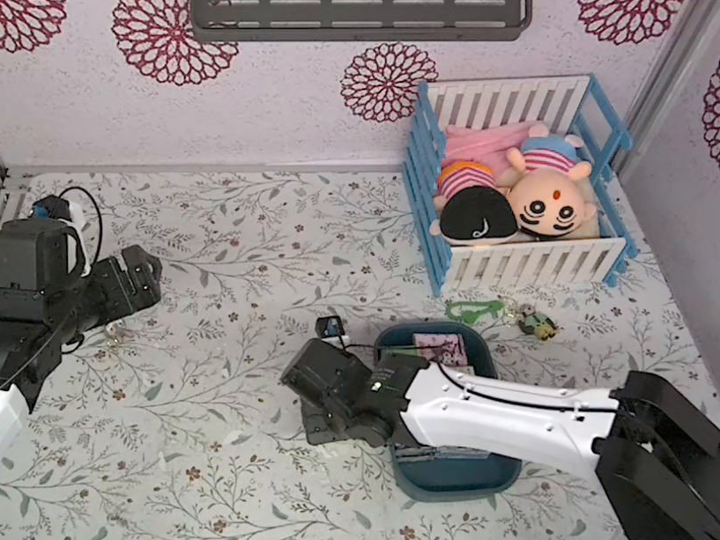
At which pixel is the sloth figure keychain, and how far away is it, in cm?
(539, 325), 100.9 cm
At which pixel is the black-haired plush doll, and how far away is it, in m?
(475, 210), 1.016 m
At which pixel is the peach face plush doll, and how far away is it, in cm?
(545, 177), 104.2 cm
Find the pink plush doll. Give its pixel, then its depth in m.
(478, 153), 1.139 m
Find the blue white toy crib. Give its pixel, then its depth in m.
(578, 105), 1.126 m
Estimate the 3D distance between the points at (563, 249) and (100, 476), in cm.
75.3
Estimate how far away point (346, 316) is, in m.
1.040
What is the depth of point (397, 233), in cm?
115.0
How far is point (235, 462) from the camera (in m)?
0.889
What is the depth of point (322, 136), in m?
1.246
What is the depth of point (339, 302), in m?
1.057
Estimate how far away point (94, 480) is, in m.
0.875
